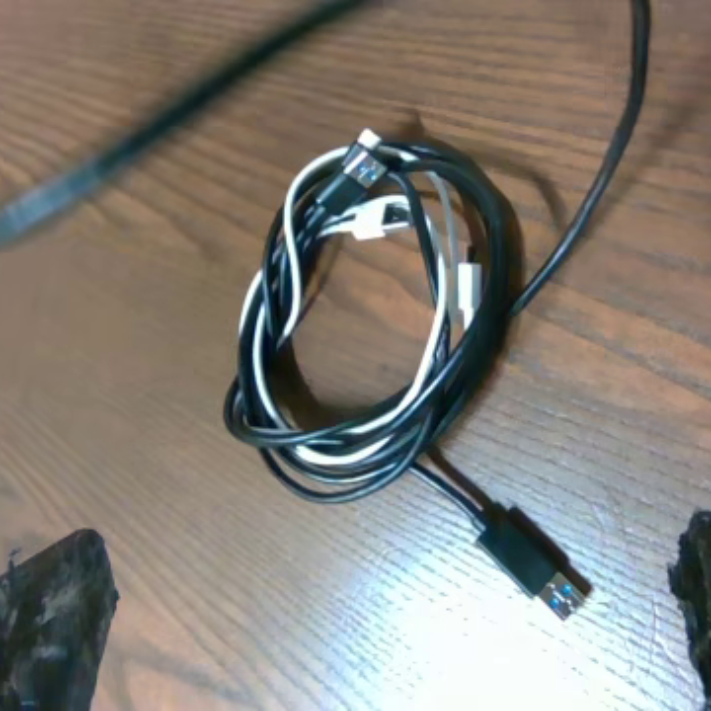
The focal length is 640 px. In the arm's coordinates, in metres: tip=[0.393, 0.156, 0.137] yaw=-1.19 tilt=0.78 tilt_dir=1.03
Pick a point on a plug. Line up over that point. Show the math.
Plug: pixel (536, 563)
Where the gripper would land: (596, 518)
Offset right in the picture ≈ -0.021 m
Offset up in the picture ≈ -0.017 m
Picture right, in the arm's axes = (cos(yaw), sin(yaw)) = (cos(-1.19), sin(-1.19)) = (0.372, -0.928)
Picture up, in the arm's axes = (-sin(yaw), cos(yaw)) = (0.928, 0.372)
Move = offset right × picture right + offset up × picture up = -0.021 × (0.372, -0.928) + (-0.017) × (0.928, 0.372) = (-0.024, 0.013) m
Target = tip + move = (0.393, 0.156) + (-0.024, 0.013) = (0.369, 0.169) m
Distance to move = √((-0.024)² + 0.013²) = 0.027 m
Already lined up (within 0.02 m)? 0.027 ≥ 0.02, so no
